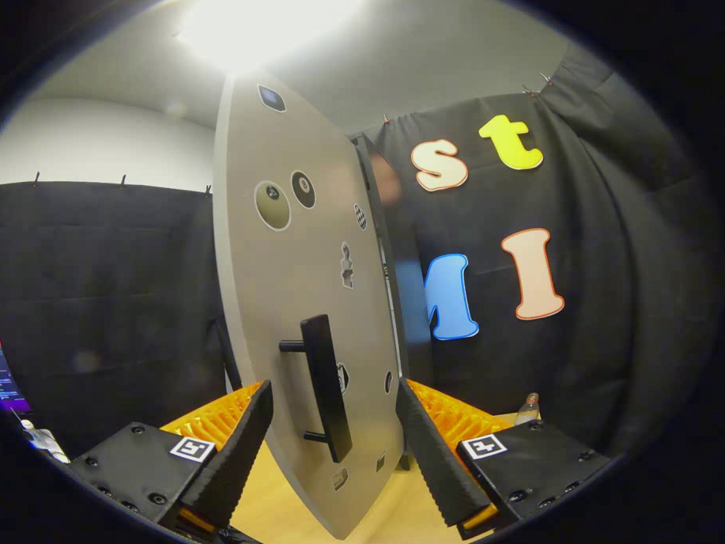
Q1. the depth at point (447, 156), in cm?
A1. 78.3 centimetres from the camera.

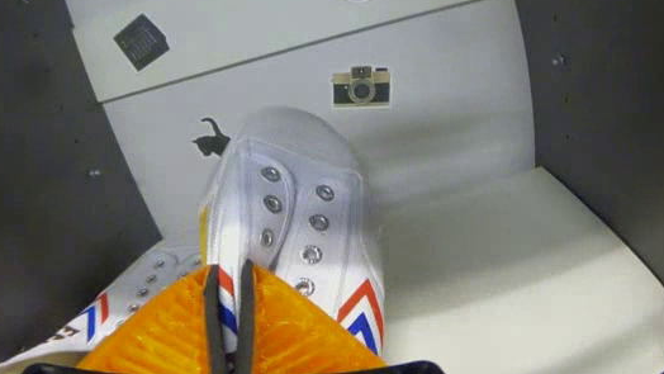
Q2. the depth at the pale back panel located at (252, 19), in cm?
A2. 29.0 centimetres from the camera.

